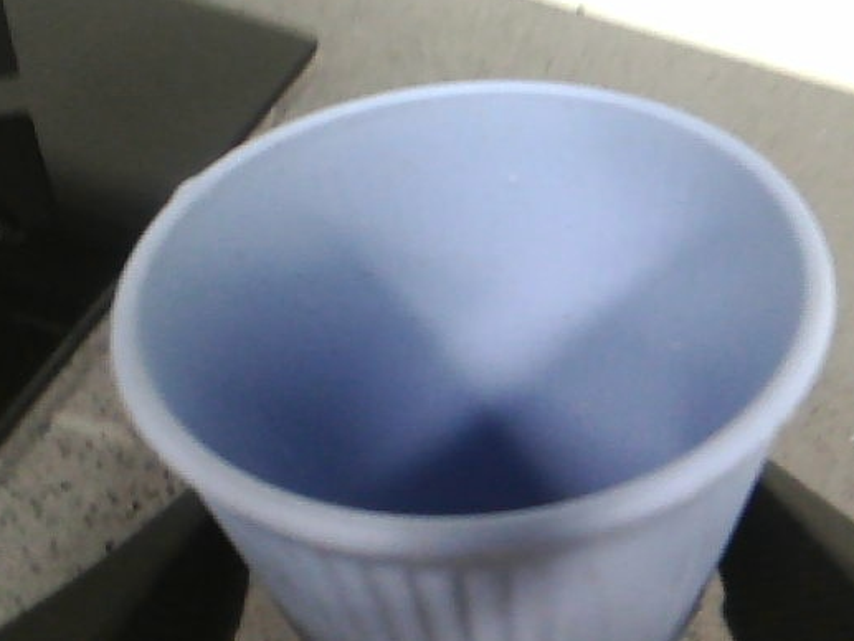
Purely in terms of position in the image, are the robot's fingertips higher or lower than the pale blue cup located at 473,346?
Lower.
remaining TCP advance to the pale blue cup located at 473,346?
Approx. 22 millimetres.
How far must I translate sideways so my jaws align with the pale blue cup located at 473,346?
3 millimetres to the left.
